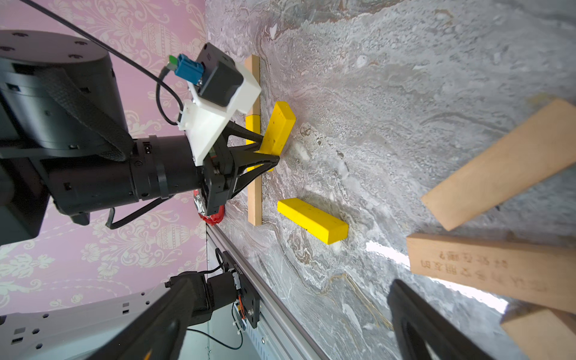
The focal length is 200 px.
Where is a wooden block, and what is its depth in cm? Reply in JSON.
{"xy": [466, 266], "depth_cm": 12.0}
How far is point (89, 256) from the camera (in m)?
0.562
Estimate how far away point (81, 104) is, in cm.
12.9
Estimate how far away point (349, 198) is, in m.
0.204
